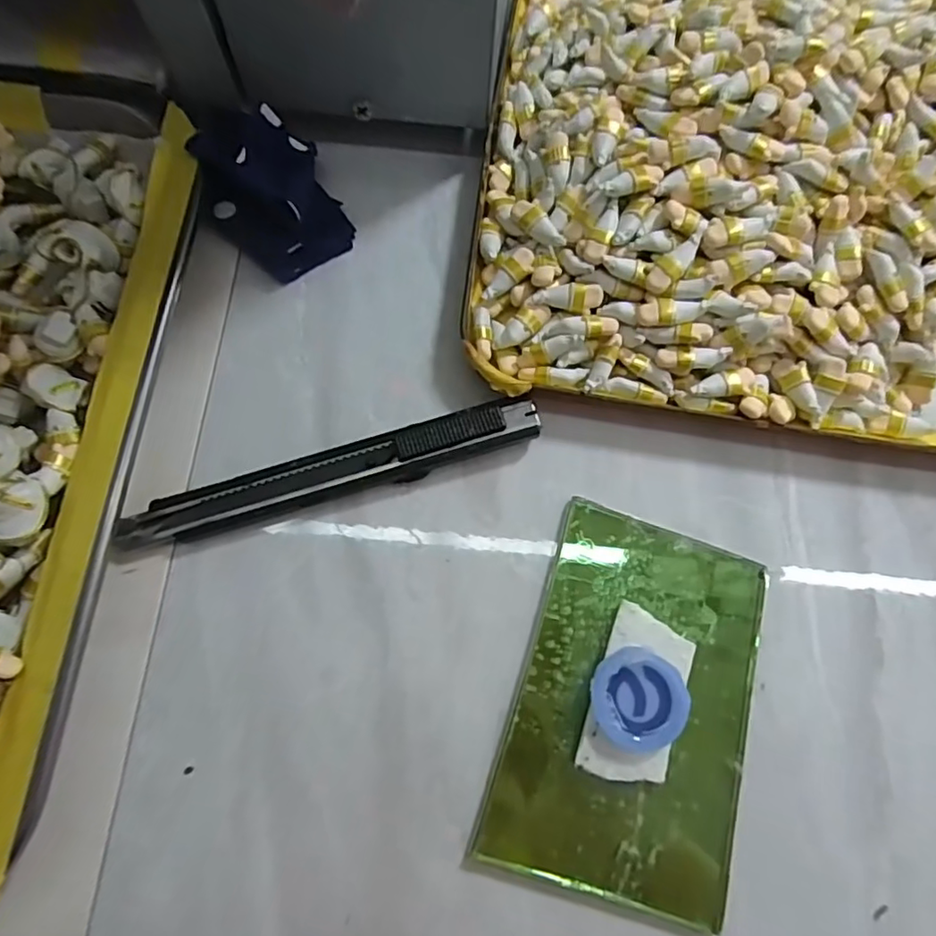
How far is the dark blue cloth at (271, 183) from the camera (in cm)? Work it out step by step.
Edges: (218, 111), (298, 278)
Actual size across the view ≈ 6.5 cm
Apparent size = √((298 - 218)² + (278 - 111)²) = 185 px
Focal length ≈ 570 px
Distance from the camera = focal length · actual size / apparent size = 570 · 6.5 / 185 = 20.0 cm
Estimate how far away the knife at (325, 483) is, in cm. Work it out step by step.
Edges: (113, 539), (538, 415)
Actual size across the view ≈ 14.2 cm
Apparent size = √((538 - 113)² + (539 - 415)²) = 443 px
Distance from the camera = focal length · actual size / apparent size = 570 · 14.2 / 443 = 18.3 cm
